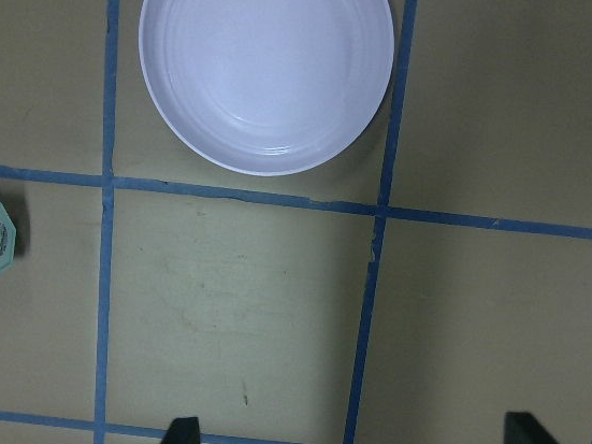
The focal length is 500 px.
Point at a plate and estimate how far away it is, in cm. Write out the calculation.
Position in the image: (268, 77)
Edges: (145, 81), (388, 81)
Size in pixels = 388 - 145 = 243 px
True size ≈ 19.5 cm
Distance from the camera = focal length * true size / size in pixels = 500 * 19.5 / 243 = 40.1 cm
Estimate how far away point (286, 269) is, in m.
0.454
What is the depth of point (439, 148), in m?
0.432
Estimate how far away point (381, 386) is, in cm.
47.6
